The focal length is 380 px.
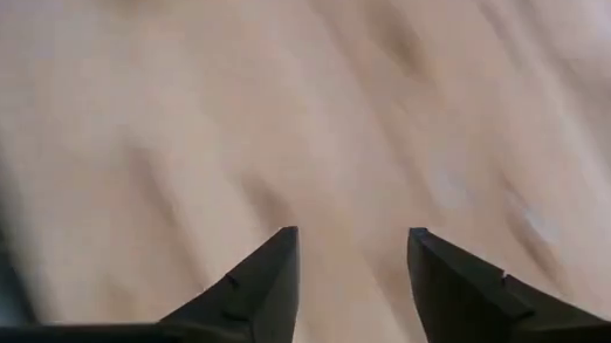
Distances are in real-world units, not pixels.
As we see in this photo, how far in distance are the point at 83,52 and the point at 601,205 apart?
1.022 feet

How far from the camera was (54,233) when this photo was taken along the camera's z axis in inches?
9.35

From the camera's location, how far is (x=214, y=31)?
0.232 metres

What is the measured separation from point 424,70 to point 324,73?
5.5 cm

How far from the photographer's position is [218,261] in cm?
21.6

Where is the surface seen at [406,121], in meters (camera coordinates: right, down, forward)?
(0.056, -0.027, 0.205)

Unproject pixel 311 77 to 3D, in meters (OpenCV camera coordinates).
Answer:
(0.004, -0.054, 0.218)

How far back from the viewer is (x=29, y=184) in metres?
0.244

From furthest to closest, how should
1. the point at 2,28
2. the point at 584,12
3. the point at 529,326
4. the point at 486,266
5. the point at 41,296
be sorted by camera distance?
the point at 2,28 > the point at 41,296 > the point at 584,12 > the point at 486,266 > the point at 529,326

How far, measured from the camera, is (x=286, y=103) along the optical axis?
8.61 inches

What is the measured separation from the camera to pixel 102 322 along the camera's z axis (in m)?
0.225

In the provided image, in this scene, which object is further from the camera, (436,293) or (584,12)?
(584,12)

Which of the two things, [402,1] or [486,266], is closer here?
[486,266]

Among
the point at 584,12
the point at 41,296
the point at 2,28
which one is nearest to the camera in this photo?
the point at 584,12

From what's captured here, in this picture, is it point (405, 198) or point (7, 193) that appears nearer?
point (405, 198)

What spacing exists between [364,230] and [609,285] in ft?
0.404

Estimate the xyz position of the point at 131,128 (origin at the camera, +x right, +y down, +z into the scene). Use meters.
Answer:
(-0.105, -0.026, 0.235)

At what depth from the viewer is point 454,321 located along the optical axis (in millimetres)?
74

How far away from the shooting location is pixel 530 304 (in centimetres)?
6.0

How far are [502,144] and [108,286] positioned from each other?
238 millimetres

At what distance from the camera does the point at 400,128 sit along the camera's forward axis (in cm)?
20.5

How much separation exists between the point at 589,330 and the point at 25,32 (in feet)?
1.064

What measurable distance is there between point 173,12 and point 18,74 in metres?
0.113
